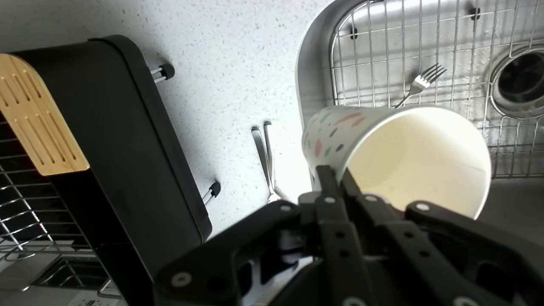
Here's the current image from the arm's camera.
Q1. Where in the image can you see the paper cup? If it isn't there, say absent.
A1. (398,159)

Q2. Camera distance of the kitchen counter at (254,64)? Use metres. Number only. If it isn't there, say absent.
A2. 0.395

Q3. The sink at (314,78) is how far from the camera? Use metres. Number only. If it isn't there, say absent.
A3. 0.513

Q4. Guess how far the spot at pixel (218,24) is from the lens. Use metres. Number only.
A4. 0.383

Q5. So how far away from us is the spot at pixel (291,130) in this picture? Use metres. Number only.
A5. 0.427

